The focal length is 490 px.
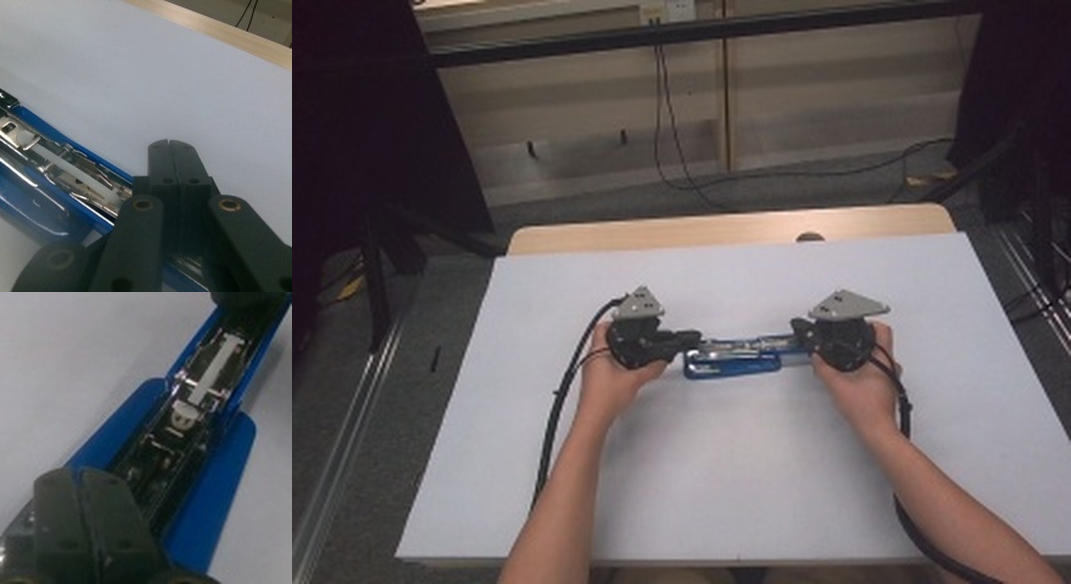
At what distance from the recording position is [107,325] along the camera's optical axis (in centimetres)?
24.8

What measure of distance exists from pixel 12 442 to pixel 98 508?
0.093 meters

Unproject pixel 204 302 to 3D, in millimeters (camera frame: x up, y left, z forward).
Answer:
(73, -30, 287)

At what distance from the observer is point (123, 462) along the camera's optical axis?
0.470 feet

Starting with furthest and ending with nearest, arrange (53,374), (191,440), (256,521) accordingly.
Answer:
(53,374), (256,521), (191,440)

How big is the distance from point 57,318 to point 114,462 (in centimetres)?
12.0

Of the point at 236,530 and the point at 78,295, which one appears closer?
the point at 236,530

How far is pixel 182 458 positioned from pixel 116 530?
69 mm

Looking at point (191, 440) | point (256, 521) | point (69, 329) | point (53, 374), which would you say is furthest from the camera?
point (69, 329)

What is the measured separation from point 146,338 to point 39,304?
56mm

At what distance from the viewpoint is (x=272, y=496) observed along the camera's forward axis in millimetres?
191

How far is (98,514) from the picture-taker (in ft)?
0.293

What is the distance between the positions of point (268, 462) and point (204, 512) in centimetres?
5.2

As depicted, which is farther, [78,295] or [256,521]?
[78,295]

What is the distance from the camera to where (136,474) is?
0.140 metres

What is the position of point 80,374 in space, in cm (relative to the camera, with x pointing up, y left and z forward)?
(2.7, 2.9, 21.4)

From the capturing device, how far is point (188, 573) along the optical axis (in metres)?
0.077

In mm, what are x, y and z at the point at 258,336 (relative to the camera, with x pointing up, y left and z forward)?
(38, -41, 204)

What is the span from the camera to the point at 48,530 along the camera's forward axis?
0.084 meters

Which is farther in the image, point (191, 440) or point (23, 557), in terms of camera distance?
point (191, 440)

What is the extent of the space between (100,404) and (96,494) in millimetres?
111

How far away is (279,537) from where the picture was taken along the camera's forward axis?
178mm

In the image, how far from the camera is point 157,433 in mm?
154
